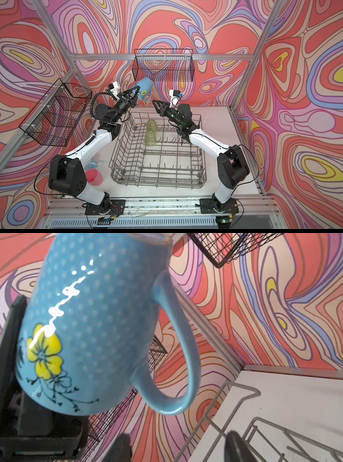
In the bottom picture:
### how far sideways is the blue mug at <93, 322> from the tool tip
0.035 m to the left, more or less.

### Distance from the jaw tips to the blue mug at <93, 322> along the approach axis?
That'd be 0.029 m.

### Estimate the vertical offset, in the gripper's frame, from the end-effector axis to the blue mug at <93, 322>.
Should be 0.039 m up.

